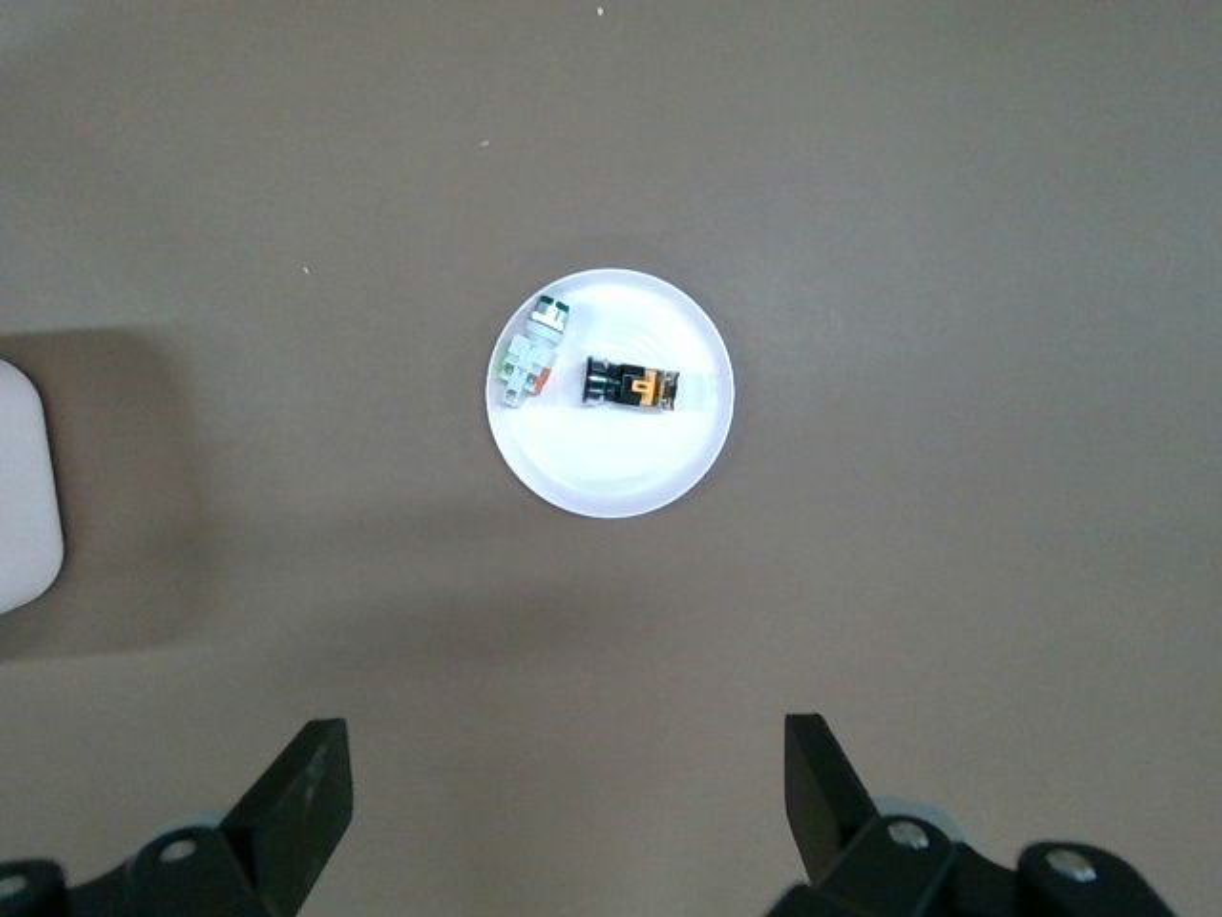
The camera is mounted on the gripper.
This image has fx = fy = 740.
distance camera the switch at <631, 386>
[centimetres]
roughly 52.8 centimetres
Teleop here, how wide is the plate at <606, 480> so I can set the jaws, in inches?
roughly 7.3 inches
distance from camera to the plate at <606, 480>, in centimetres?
roughly 57.0 centimetres
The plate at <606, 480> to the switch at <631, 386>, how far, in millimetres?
roughly 82 millimetres
